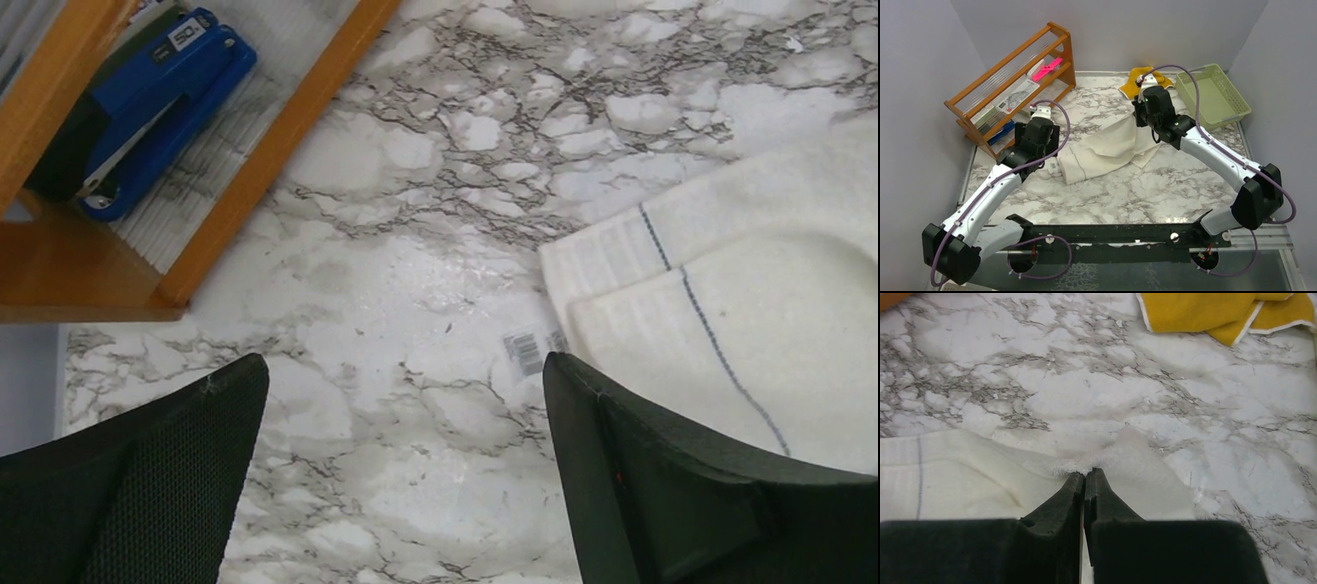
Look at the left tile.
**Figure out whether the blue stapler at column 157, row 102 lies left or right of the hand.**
Left for the blue stapler at column 157, row 102.

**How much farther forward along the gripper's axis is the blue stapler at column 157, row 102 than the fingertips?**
207 millimetres along the approach axis.

